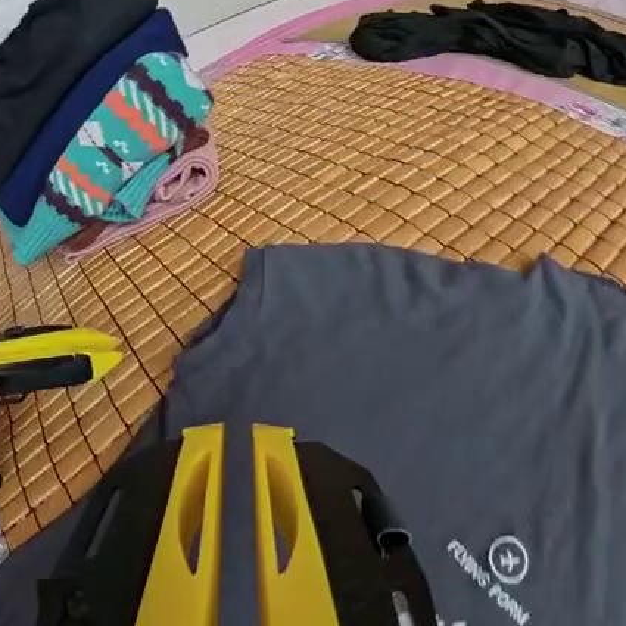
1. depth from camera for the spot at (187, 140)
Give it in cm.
49.5 cm
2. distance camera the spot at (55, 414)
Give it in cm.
31.7 cm
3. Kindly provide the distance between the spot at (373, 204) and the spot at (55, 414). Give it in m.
0.360 m
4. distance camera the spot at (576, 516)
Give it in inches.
7.6 in
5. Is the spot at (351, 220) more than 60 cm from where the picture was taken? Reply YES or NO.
NO
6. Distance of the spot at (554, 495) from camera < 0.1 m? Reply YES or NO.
NO
